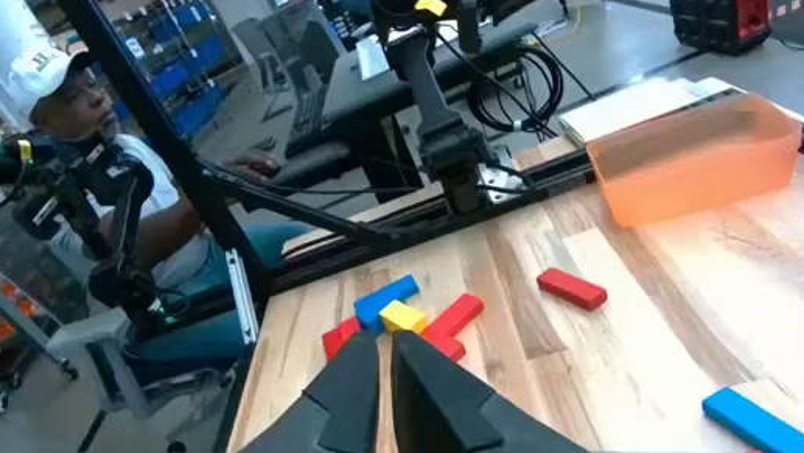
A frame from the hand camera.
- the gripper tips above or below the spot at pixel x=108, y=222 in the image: below
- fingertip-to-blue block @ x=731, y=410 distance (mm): 401
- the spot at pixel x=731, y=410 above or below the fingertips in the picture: below
